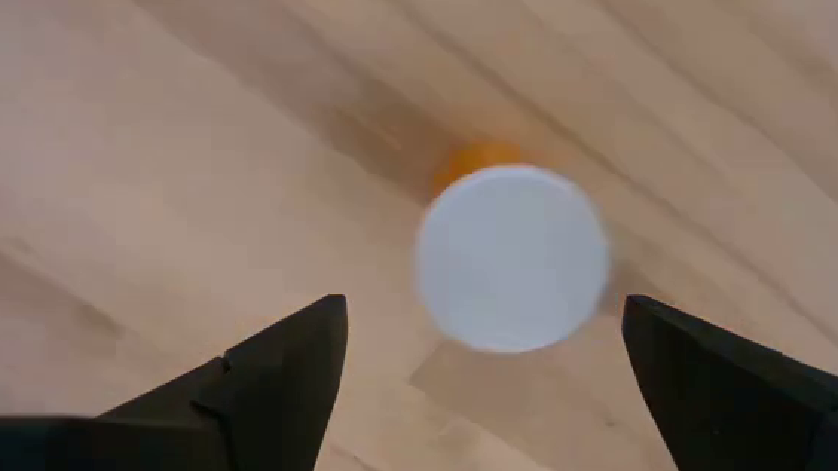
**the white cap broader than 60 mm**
no

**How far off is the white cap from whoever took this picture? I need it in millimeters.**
~110 mm

